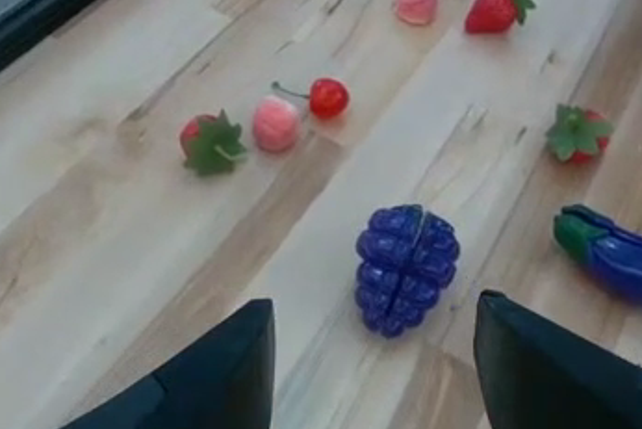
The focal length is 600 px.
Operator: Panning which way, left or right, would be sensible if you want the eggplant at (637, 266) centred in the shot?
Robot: right
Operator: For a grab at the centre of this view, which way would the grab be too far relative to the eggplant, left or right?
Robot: left
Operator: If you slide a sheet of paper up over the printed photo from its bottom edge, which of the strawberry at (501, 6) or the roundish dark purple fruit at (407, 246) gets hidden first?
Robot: the roundish dark purple fruit
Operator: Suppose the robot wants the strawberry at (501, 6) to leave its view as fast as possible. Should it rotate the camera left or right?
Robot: left
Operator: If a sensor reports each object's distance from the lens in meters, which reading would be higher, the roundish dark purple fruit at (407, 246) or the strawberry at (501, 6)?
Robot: the strawberry
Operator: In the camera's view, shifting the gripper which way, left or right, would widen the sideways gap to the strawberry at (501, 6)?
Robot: left
